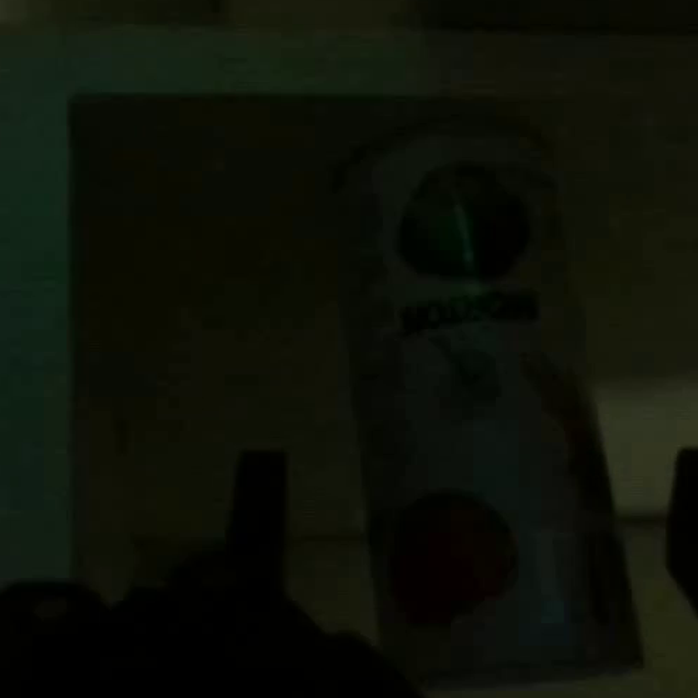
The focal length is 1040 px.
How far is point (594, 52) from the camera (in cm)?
17.6
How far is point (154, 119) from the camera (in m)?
0.168
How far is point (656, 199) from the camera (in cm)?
21.5
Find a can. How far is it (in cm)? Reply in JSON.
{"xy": [502, 591], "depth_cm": 14.9}
